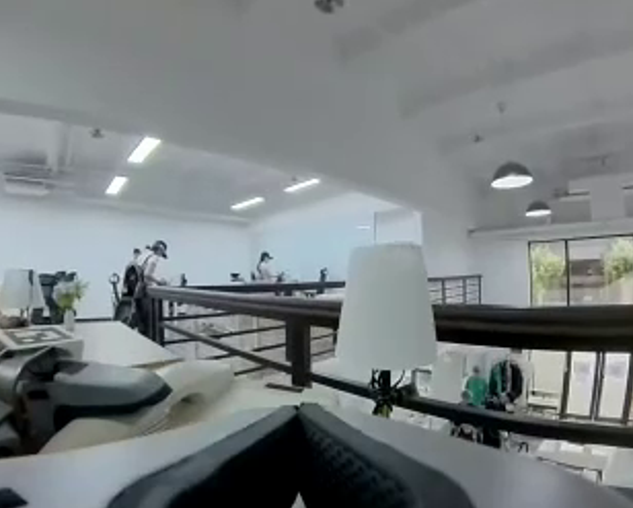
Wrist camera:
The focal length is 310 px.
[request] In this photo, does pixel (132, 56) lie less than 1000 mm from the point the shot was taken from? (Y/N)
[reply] N.
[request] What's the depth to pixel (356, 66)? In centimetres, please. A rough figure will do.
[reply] It's 348 cm away.
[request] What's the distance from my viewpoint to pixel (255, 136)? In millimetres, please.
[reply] About 2748 mm from the camera.
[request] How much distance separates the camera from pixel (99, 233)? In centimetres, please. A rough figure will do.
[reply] Estimated at 558 cm.
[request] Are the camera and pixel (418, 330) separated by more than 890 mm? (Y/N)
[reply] N.
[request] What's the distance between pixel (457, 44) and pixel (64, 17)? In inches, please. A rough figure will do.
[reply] Best guess: 148 in.
